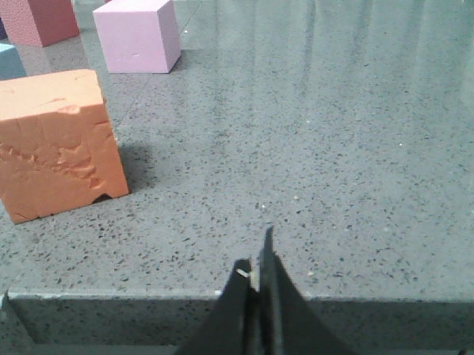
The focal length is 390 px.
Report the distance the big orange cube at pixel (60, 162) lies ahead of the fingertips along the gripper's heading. 9.7 cm
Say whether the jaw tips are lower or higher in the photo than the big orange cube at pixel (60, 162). lower
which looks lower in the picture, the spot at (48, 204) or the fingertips the fingertips
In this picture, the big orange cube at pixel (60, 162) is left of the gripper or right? left
